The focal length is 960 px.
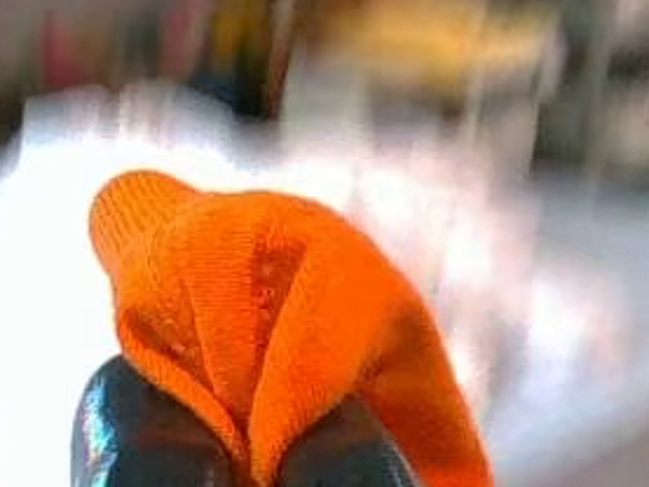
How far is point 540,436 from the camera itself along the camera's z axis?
1.301ft

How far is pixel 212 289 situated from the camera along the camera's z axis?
78mm

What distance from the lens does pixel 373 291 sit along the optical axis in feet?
0.280

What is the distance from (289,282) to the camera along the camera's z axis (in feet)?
0.260

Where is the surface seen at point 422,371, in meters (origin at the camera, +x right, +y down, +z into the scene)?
(0.010, 0.013, 0.096)

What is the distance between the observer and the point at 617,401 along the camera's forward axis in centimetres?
42.8

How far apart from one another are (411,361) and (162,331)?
0.088 feet

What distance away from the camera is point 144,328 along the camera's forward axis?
3.15 inches

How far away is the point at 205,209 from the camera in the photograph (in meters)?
0.082

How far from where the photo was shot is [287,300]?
0.079 meters

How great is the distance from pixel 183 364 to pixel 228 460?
1.0cm

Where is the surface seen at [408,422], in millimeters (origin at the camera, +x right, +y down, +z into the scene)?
(8, 18, 95)

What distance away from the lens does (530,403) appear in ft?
1.386

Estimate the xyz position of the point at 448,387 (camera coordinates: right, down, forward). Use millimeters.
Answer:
(13, 15, 102)

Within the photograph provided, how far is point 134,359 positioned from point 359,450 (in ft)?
0.072
